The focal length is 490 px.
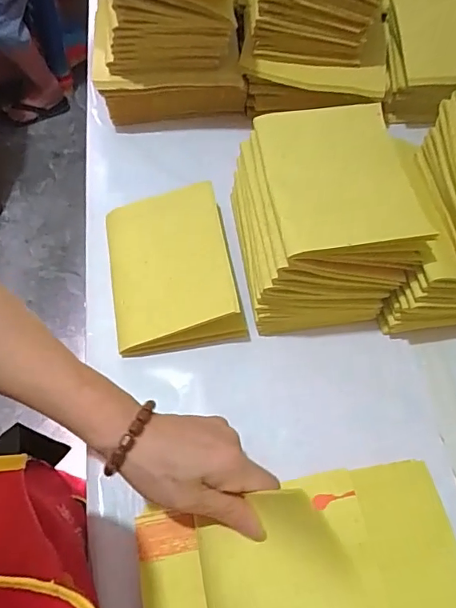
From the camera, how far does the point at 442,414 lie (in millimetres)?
433

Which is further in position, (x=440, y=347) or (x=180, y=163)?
(x=180, y=163)

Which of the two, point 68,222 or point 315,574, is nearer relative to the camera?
point 315,574

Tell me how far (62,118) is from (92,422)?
6.093ft

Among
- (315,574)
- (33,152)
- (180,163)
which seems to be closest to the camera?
(315,574)

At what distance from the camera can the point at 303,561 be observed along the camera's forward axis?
29.5 centimetres

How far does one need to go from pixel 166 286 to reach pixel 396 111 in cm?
38.1

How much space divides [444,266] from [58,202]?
153.6cm

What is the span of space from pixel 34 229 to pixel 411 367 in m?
1.457

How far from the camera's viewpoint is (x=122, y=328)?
426 mm

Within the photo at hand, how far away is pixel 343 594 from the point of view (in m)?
0.279

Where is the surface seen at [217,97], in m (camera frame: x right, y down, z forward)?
(-0.012, -0.237, 0.556)

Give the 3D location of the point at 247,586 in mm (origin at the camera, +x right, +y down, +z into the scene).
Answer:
(12, 179, 307)

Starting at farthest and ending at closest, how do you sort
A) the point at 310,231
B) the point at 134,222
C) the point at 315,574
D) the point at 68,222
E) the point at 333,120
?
the point at 68,222 > the point at 134,222 > the point at 333,120 > the point at 310,231 > the point at 315,574

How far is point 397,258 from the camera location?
0.377 meters

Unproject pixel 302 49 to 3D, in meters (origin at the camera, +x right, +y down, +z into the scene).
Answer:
(0.081, -0.275, 0.524)

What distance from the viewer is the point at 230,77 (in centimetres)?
53.0

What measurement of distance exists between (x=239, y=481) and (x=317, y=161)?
0.826ft

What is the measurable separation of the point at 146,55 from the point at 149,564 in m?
0.470

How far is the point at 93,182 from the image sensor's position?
0.551 metres

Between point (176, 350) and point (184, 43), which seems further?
point (184, 43)

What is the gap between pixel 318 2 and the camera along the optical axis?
0.475 meters

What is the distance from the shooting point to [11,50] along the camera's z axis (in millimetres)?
1550
